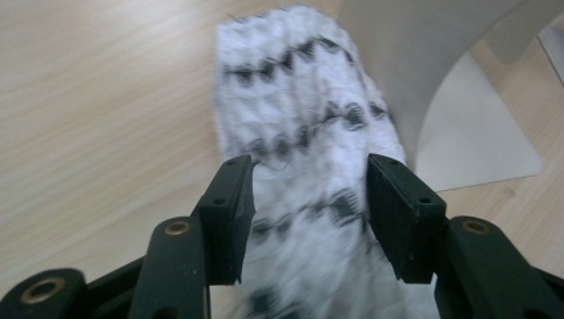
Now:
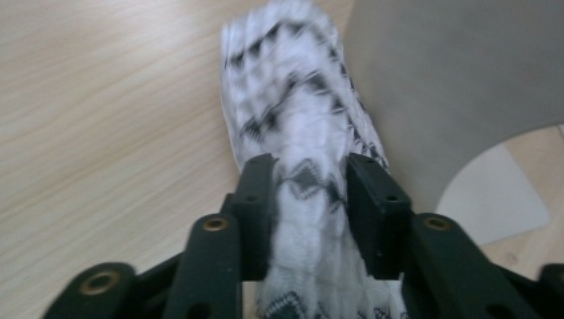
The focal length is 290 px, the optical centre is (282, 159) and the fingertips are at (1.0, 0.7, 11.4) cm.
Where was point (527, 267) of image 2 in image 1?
[525, 201]
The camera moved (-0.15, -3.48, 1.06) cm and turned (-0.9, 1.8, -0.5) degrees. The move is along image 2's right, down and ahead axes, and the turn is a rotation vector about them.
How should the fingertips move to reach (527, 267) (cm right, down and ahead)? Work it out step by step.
Same point in image 1: (525, 201)
Lens distortion: small
Corrected for the turn = (525, 201) rotated by (0.9, -1.8, 0.5) degrees = (509, 197)
Parallax in y = 197 - 267 = -70 px
Pixels from centre = 197 - 159 = 38 px
Depth = (focal length · move down - pixels from centre · move ahead) / parallax = (290 · (-3.48) - 38 · 1.06) / (-70) = (-1009.2 - 40.28) / (-70) = -1049.48 / (-70) = 15.0 cm
Right of the camera ≈ 12.8 cm
Down from the camera ≈ 5.7 cm
Offset = (right, down, depth) - fingertips = (12.8, 5.7, 15.0) - (1.0, 0.7, 11.4) = (11.8, 5.0, 3.6) cm
Would the fingertips close on that exact spot? no
